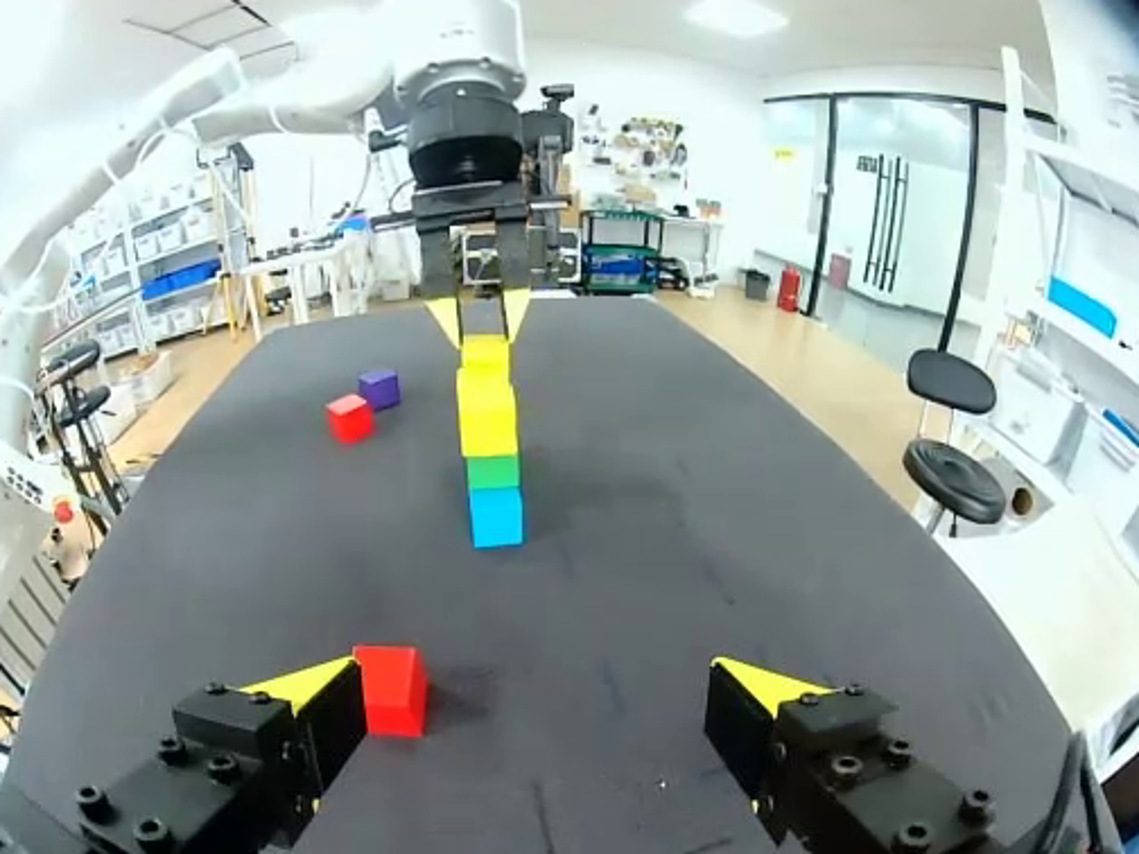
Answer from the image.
1. If a point cloud filter discards everything nearer than a cutoff distance, which of the red cube at 394,678 or the blue cube at 496,504 could survive while the other is cut?
the blue cube
2. For which would a laser rangefinder at the camera measure a longer light flight time: the purple cube at 380,389 or the yellow cube at 484,396?
the purple cube
3. Making a collage where they overlap and the real depth order is kept, which of the blue cube at 496,504 or the red cube at 394,678 goes behind?
the blue cube
4. If y grows downward from the top of the photo, does the red cube at 394,678 have a smaller y than the yellow cube at 484,396?
no
